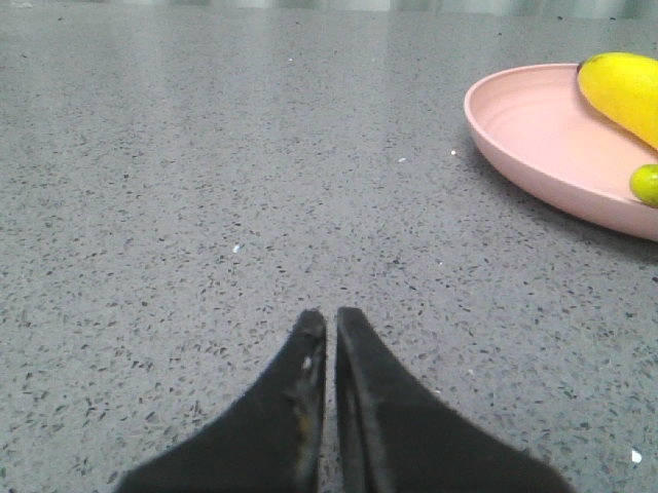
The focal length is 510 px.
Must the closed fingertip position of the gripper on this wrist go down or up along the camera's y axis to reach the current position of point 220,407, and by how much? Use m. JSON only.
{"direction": "down", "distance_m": 0.022}

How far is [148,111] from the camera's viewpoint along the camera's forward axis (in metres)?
0.345

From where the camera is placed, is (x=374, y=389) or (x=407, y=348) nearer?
(x=374, y=389)

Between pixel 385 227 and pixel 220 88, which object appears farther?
pixel 220 88

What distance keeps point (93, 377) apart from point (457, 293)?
134 millimetres

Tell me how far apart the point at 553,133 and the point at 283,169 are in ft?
0.580

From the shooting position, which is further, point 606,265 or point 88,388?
point 606,265

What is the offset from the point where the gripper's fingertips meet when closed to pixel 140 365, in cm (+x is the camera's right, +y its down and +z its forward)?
(-6.2, 1.3, 5.1)

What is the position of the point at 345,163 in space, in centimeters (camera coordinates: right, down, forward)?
(0.9, -3.6, 29.1)

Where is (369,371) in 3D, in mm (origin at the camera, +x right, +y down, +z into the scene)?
(7, 24, 83)

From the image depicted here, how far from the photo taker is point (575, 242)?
0.768 feet

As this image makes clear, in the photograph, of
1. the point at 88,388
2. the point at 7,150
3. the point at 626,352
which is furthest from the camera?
the point at 7,150

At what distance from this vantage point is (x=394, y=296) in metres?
0.199

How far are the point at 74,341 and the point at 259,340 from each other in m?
0.062

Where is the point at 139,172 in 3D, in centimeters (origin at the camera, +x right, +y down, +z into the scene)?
(-10.3, -2.9, 27.4)

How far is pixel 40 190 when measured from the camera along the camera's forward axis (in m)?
0.255

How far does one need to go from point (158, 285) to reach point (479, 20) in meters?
0.557

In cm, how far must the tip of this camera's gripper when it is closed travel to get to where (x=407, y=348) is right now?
6.8

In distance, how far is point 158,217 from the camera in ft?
0.783

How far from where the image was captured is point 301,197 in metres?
0.258

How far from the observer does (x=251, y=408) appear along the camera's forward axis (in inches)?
2.81

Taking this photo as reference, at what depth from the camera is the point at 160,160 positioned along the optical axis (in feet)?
0.939

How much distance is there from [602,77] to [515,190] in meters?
0.115

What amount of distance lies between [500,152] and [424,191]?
0.042m

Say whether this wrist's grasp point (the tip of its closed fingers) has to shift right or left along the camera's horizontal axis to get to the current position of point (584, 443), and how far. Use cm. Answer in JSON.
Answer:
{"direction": "right", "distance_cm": 7.5}

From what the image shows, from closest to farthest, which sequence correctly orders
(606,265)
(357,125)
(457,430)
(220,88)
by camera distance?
(457,430) → (606,265) → (357,125) → (220,88)

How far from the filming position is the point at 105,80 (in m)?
0.393
